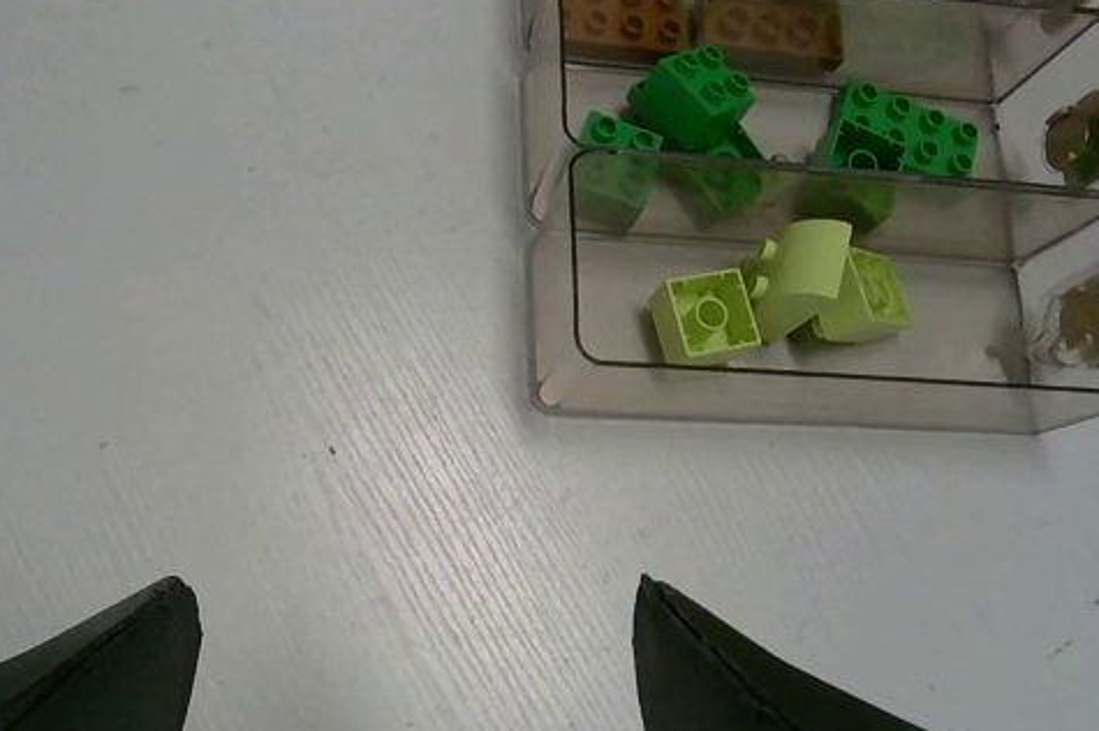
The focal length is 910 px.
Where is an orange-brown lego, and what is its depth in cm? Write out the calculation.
Position in the image: (783, 35)
Edge pixels: (697, 23), (841, 42)
Size in pixels = sqrt((841 - 697)^2 + (42 - 23)^2) = 145 px
Actual size: about 6.2 cm
Distance from the camera = focal length * actual size / size in pixels = 910 * 6.2 / 145 = 38.9 cm
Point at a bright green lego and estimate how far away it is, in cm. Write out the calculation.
Position in the image: (699, 313)
Edge pixels: (658, 331), (750, 308)
Size in pixels = sqrt((750 - 658)^2 + (331 - 308)^2) = 95 px
Actual size: about 3.7 cm
Distance from the camera = focal length * actual size / size in pixels = 910 * 3.7 / 95 = 35.4 cm
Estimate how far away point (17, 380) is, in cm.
32.8
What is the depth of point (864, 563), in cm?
36.5
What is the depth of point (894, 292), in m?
0.377
